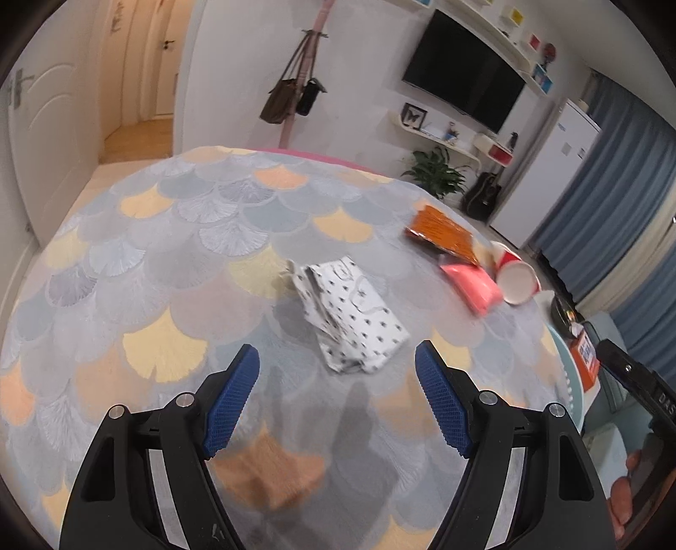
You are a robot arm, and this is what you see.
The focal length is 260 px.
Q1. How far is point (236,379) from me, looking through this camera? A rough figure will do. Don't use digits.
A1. Nine centimetres.

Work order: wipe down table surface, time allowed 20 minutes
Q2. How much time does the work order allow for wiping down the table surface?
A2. 20 minutes

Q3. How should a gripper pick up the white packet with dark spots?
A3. Pinch it gently, without crushing it

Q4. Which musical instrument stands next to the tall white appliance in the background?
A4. a dark guitar

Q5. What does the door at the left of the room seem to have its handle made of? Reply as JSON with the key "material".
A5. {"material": "metal"}

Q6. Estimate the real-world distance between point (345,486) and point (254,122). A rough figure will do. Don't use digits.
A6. One hundred seventy-one centimetres.

